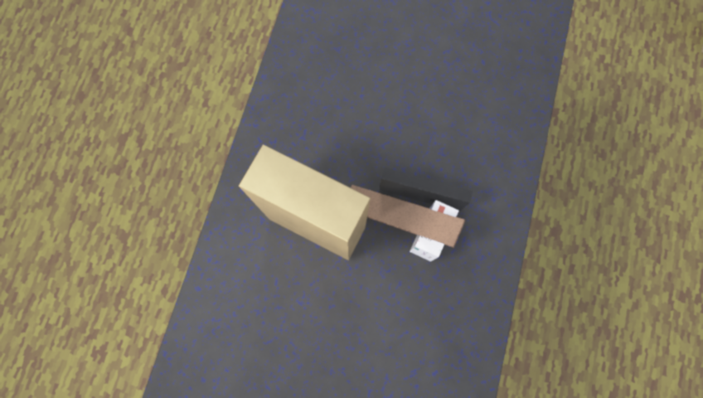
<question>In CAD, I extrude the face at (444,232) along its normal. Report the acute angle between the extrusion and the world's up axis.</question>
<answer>28 degrees</answer>
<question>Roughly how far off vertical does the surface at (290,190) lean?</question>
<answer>90 degrees</answer>
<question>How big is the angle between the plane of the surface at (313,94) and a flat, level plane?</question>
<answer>0 degrees</answer>
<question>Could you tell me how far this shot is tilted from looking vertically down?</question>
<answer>13 degrees</answer>
